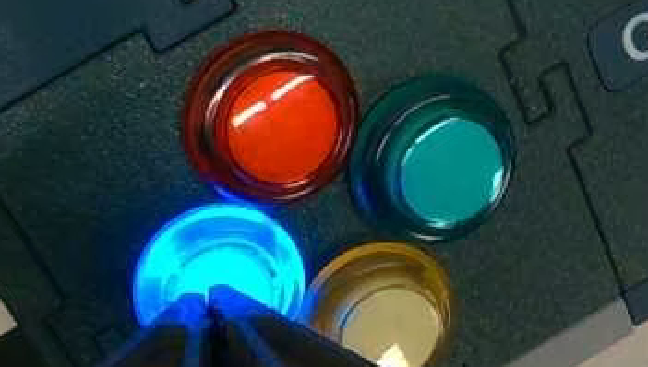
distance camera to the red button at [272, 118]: 14.1 cm
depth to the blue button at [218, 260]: 14.5 cm
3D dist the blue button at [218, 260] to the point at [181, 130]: 2.5 cm
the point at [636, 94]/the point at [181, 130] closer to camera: the point at [181, 130]
